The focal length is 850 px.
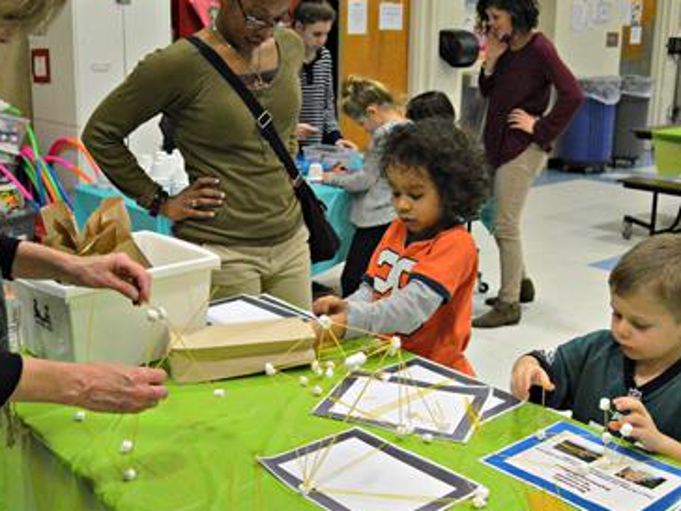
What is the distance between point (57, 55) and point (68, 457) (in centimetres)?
354

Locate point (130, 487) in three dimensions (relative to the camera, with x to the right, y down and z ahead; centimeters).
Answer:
(-32, 36, 130)

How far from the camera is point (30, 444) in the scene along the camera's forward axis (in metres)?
1.55

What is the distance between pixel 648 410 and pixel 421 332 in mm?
570

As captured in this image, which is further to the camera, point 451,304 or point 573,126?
point 573,126

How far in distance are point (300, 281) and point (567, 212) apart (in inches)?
203

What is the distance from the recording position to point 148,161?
12.8ft

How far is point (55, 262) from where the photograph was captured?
5.05ft

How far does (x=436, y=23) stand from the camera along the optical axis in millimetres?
7272

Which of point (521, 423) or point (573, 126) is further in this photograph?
point (573, 126)

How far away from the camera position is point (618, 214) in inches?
278

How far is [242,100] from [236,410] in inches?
33.1

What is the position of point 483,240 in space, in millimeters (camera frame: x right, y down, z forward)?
(1029, -109, 6211)

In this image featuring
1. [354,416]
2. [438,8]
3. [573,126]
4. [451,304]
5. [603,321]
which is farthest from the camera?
[573,126]

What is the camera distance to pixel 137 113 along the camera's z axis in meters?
2.11

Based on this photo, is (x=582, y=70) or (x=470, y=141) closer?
(x=470, y=141)

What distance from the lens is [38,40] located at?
4.69 m

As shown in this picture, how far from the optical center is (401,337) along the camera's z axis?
2009mm

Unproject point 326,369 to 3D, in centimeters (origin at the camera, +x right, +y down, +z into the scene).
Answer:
(-3, 23, 175)

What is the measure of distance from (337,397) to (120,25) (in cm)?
333

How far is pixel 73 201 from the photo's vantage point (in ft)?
14.4

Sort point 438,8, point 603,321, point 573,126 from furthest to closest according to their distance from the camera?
1. point 573,126
2. point 438,8
3. point 603,321

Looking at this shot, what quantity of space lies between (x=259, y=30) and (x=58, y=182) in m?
2.85
